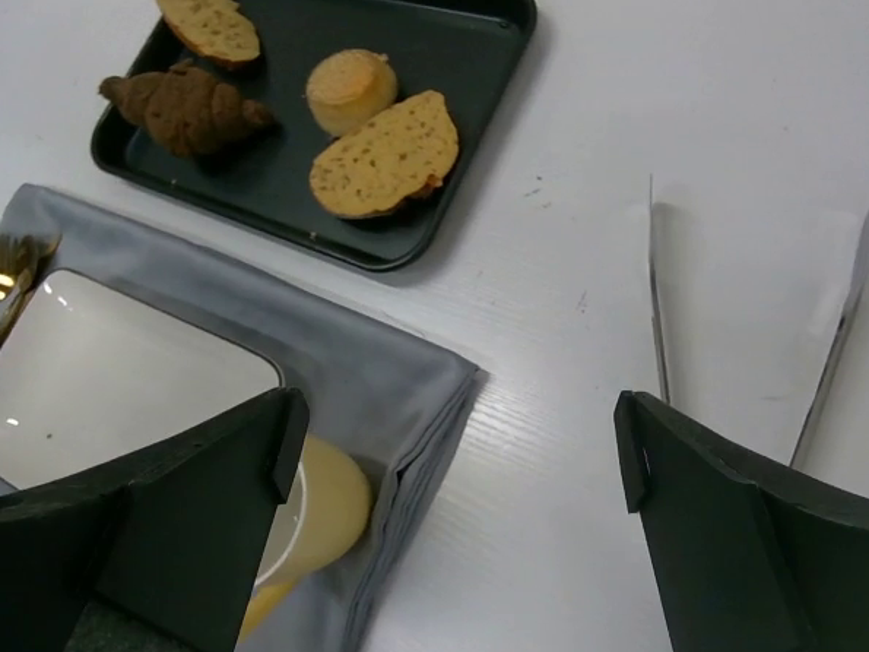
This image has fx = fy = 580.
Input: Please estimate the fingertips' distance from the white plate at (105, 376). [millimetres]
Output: 389 millimeters
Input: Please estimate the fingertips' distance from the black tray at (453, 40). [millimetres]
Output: 380 millimeters
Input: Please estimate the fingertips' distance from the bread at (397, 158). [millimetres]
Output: 286 millimeters
